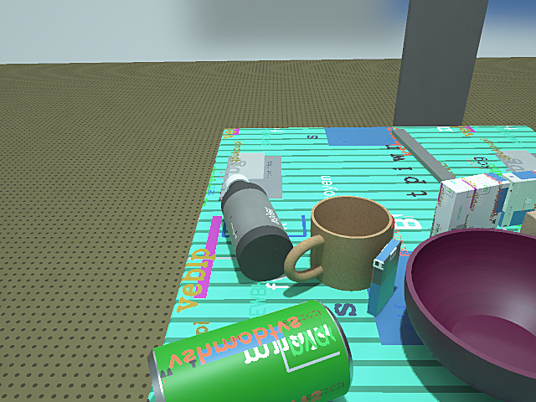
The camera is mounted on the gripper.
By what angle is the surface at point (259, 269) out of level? 90°
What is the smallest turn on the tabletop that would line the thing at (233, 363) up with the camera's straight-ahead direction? 69°
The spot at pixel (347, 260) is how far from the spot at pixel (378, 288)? 3.9 cm
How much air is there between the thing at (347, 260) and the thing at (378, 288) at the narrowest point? 0.9 cm
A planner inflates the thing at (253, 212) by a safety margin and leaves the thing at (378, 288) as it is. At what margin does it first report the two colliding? 7.8 cm
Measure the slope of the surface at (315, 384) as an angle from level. 73°
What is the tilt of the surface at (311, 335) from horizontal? 21°
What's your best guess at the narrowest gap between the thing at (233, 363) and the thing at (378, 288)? 6.3 cm
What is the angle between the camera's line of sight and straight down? 60°
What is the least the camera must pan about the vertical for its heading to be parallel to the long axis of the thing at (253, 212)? 14°
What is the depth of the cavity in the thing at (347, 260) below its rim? 5.6 cm
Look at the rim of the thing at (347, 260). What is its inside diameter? 6.9 cm
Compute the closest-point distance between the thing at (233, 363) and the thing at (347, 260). 5.1 cm
